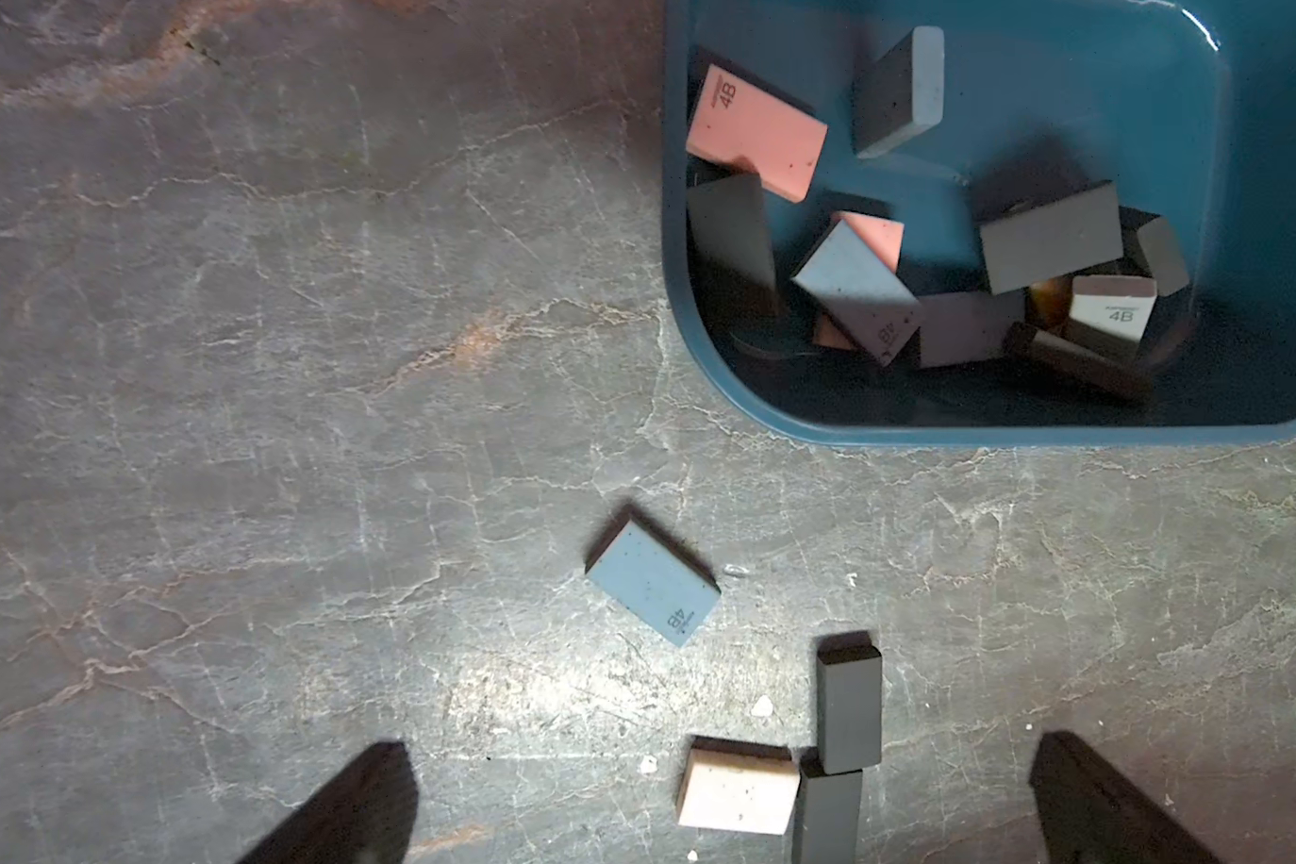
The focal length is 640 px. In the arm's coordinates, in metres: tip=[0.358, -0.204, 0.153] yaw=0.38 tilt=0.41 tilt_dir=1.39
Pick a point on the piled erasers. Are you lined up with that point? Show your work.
Piled erasers: at (968, 331)
Spot straight below the gripper: (634, 508)
Offset right in the image ≈ 0.123 m
Offset up in the image ≈ 0.060 m
Image right, in the arm's axes = (cos(yaw), sin(yaw)) = (cos(0.38), sin(0.38)) = (0.929, 0.371)
Image up, in the arm's axes = (-sin(yaw), cos(yaw)) = (-0.371, 0.929)
Move = offset right * image right + offset up * image up = 0.123 * (0.929, 0.371) + 0.060 * (-0.371, 0.929) = (0.092, 0.101) m
New position = tip + move = (0.358, -0.204) + (0.092, 0.101) = (0.450, -0.103) m
Distance to move = sqrt(0.092^2 + 0.101^2) = 0.137 m
Lined up (within 0.02 m)? 0.137 >= 0.02, so no
